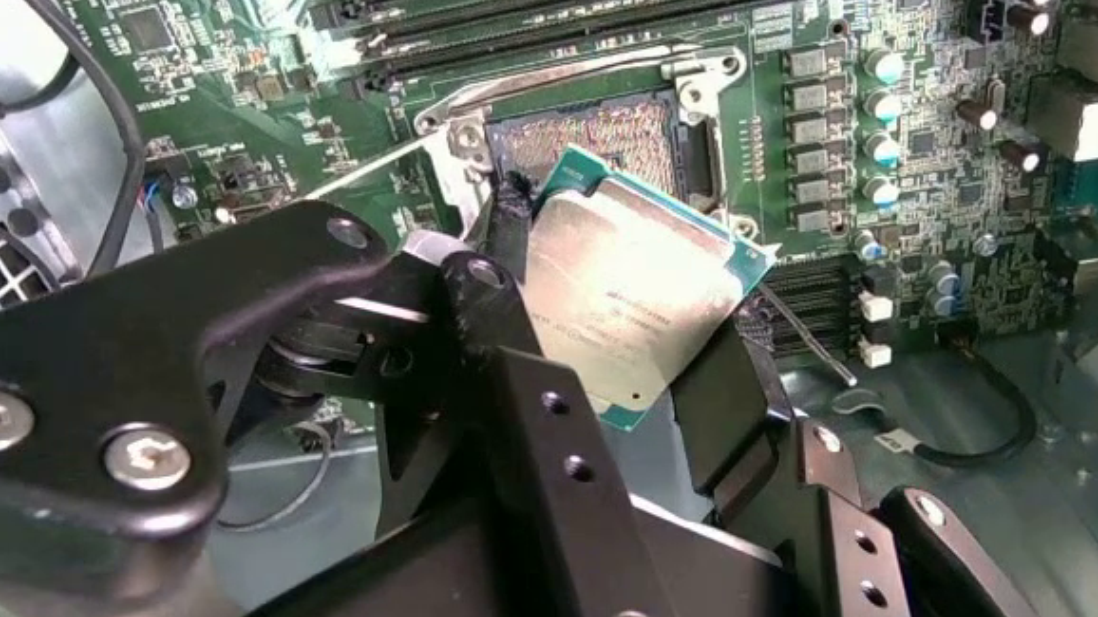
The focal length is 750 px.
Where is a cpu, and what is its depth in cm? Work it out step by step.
Position in the image: (637, 283)
Opposite edges: (531, 232), (705, 343)
Apparent size = sqrt((705 - 531)^2 + (343 - 232)^2) = 206 px
Real size ≈ 4.1 cm
Distance = focal length * real size / apparent size = 750 * 4.1 / 206 = 14.9 cm
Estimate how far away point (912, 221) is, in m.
0.255
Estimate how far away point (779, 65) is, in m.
0.227
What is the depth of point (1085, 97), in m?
0.207
